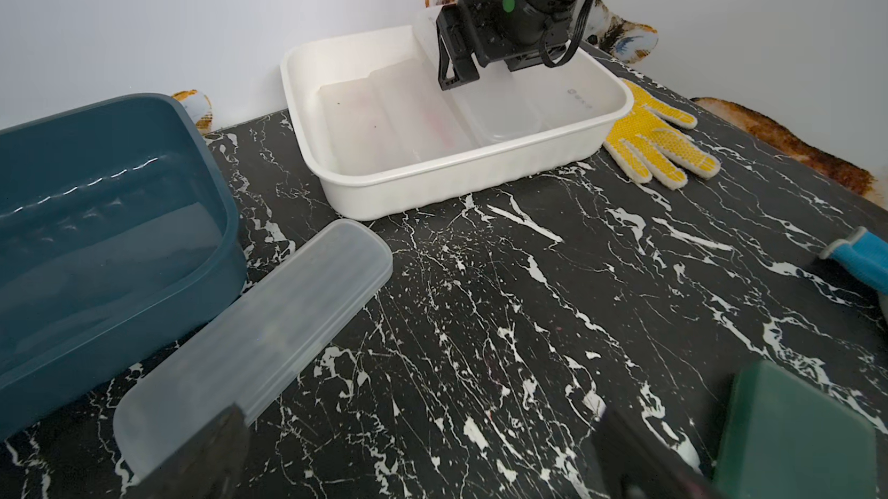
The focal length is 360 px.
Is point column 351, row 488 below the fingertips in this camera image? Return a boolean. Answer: true
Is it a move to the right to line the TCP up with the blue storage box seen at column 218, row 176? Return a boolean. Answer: false
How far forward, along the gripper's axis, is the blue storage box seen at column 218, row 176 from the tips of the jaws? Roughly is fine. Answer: 9 in
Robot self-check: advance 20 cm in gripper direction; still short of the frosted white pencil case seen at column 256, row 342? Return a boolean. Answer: false
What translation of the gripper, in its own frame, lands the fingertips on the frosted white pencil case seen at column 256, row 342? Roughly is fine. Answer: left by 5 in; down by 4 in; forward by 6 in
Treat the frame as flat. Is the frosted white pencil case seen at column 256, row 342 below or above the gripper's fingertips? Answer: above
